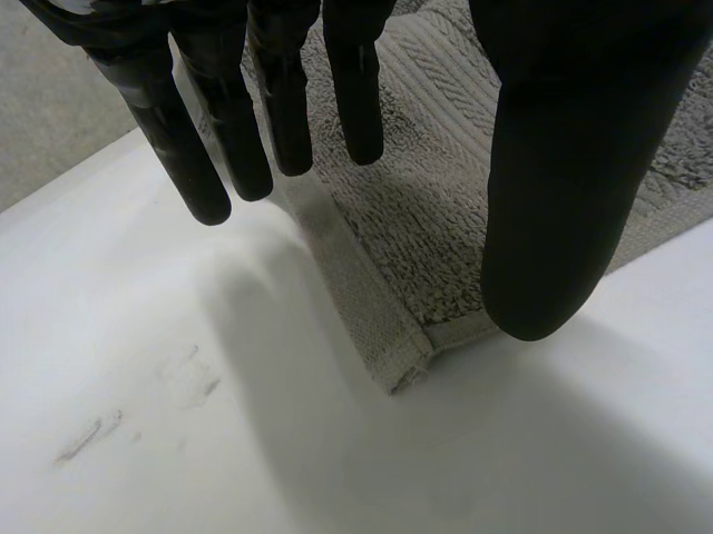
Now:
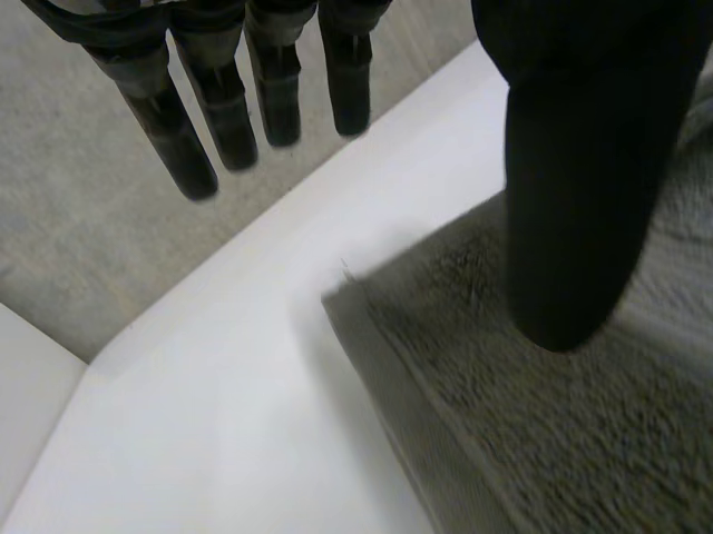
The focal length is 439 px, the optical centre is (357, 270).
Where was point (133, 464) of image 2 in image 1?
out of view
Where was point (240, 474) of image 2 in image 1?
[51, 282]
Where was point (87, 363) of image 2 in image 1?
out of view
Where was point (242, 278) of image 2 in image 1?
[72, 193]
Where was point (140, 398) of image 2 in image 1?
out of view
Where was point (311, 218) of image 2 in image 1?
[137, 149]
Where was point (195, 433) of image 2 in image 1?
[19, 278]
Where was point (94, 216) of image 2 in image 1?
out of view
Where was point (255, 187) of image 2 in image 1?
[93, 125]
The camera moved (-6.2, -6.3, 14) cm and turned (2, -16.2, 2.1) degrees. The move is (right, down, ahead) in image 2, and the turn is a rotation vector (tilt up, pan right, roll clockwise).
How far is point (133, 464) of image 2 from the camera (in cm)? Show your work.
In image 1: out of view, so can't triangulate
Depth by eye ≈ 25.9 cm
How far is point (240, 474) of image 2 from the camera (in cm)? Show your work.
In image 1: (51, 282)
Lens distortion: small
Without the rotation = (51, 282) rotated by (-2, 16.2, -2.1) degrees = (209, 302)
Parallax in y = 302 - 474 = -172 px
Pixels from centre = 302 - 270 = 32 px
Depth = (focal length · move down - pixels from centre · move ahead) / parallax = (439 · (-6.3) - 32 · 14) / (-172) = (-2765.7 - 448) / (-172) = -3213.7 / (-172) = 18.7 cm
